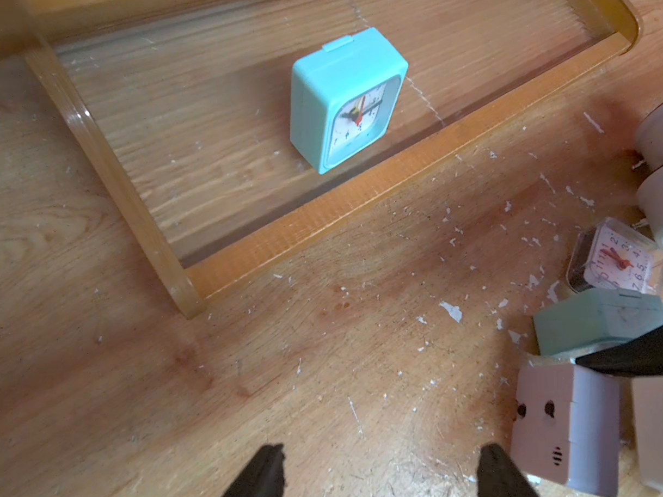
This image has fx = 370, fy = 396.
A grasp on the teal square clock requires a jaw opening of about 7.3 cm.
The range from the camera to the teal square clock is 18.9 cm.
